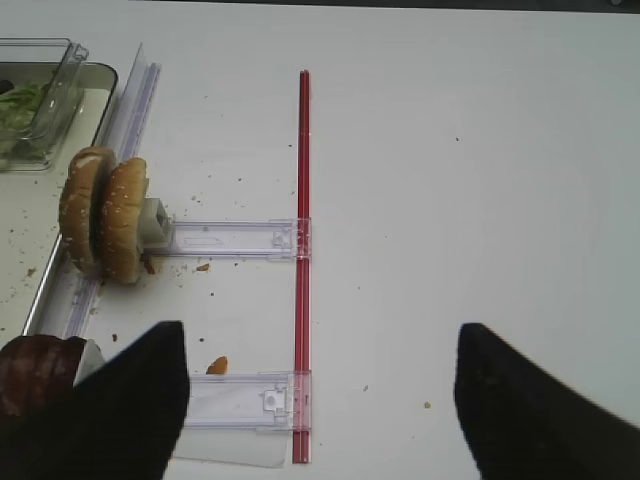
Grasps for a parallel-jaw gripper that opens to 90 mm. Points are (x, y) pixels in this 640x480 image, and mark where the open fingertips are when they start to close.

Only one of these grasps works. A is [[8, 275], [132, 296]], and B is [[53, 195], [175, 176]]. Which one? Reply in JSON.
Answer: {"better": "B", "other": "misses"}

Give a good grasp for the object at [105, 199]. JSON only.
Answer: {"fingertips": [[45, 224], [167, 185]]}

